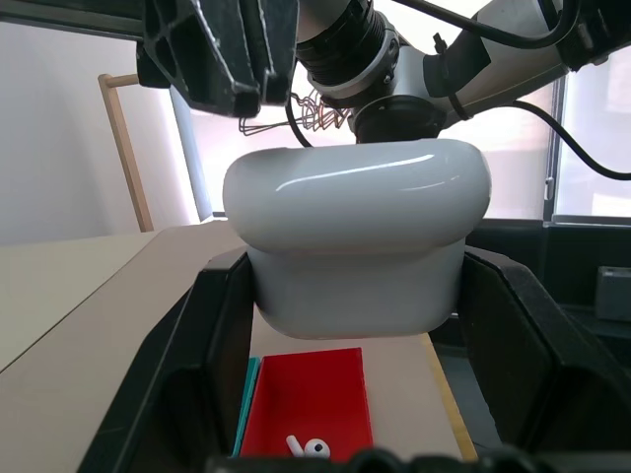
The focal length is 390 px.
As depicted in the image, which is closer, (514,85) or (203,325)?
(203,325)

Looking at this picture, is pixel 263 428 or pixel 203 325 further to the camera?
pixel 263 428

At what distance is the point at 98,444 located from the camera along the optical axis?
55 mm

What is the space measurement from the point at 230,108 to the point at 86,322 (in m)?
0.493

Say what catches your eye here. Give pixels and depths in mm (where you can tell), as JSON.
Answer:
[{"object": "tray", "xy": [312, 395]}, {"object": "case", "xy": [354, 237], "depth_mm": 75}]

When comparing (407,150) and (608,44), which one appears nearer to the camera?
(407,150)

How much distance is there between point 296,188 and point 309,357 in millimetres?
235

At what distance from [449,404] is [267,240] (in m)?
0.246

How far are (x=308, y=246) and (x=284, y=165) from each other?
1.7cm

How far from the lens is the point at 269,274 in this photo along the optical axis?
3.50 inches

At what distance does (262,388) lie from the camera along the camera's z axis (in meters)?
0.276

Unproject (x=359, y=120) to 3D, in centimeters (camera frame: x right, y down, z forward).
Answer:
(3.5, -9.2, 30.2)

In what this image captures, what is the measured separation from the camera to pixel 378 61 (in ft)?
0.851

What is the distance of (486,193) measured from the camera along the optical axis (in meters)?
0.073

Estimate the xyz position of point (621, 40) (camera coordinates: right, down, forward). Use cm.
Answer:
(17.5, -11.2, 21.6)

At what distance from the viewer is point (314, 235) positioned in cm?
7.5

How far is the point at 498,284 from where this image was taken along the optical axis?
7.5 centimetres

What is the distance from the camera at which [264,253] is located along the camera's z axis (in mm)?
86
